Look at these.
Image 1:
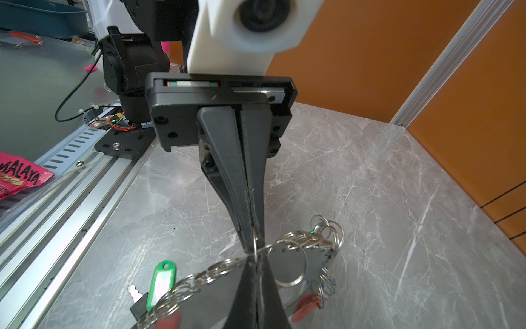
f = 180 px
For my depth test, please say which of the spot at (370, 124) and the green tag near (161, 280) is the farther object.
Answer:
The spot at (370, 124)
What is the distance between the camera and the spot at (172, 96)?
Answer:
106 mm
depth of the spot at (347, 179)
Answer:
386 mm
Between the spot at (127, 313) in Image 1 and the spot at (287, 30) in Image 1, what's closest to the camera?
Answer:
The spot at (287, 30) in Image 1
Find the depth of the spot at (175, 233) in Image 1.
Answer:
240 mm
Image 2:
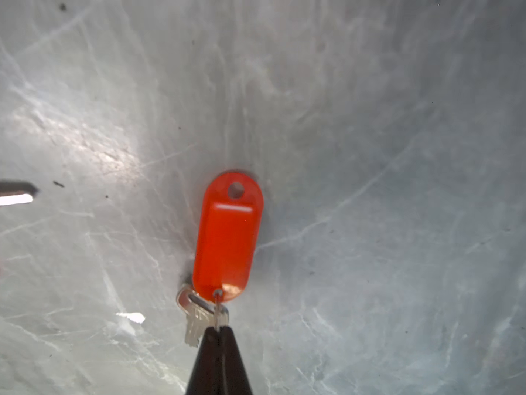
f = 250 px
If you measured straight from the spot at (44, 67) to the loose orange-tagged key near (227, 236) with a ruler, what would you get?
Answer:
73 mm
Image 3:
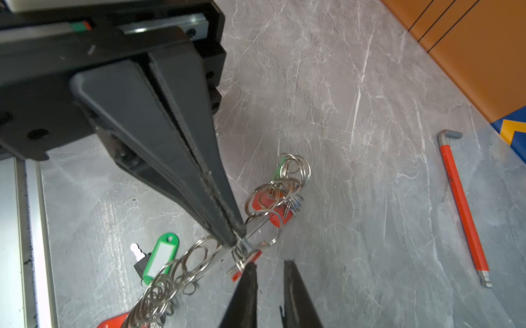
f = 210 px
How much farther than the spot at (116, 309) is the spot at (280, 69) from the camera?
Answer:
146 mm
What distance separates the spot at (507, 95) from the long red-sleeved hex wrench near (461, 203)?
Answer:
271 mm
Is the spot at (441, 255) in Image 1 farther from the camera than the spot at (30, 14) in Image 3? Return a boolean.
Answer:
True
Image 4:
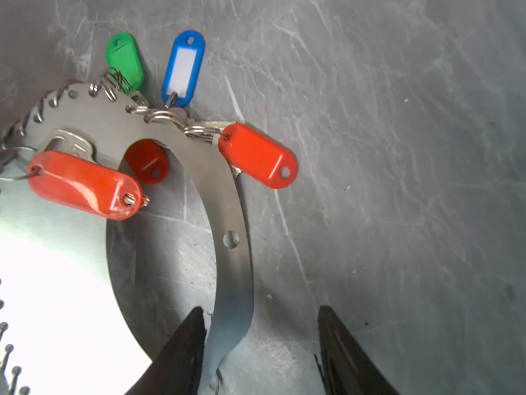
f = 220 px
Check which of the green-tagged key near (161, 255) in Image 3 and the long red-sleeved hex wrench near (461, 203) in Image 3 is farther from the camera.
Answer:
The long red-sleeved hex wrench
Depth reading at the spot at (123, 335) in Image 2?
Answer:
118 mm
